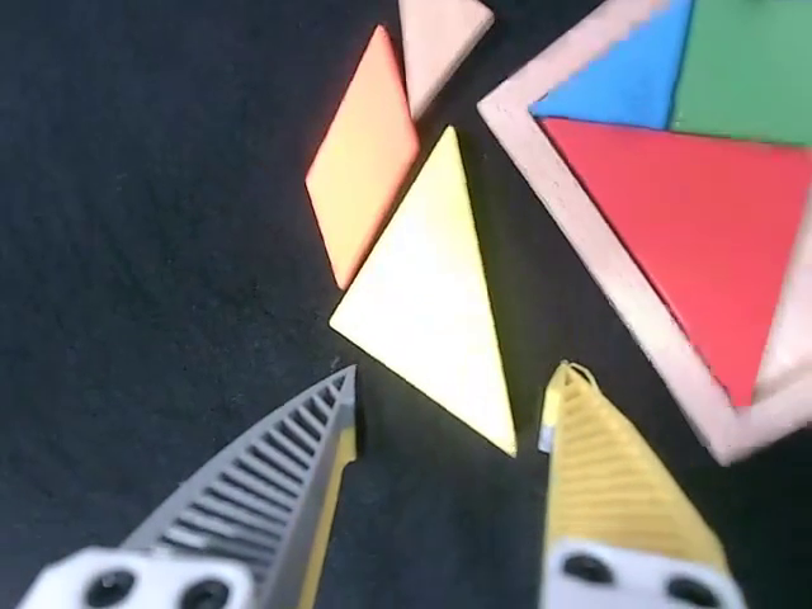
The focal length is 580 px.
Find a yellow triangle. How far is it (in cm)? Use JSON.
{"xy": [425, 298], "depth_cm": 16.6}
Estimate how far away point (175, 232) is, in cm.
18.6
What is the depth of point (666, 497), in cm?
8.7
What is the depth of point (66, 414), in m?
0.204
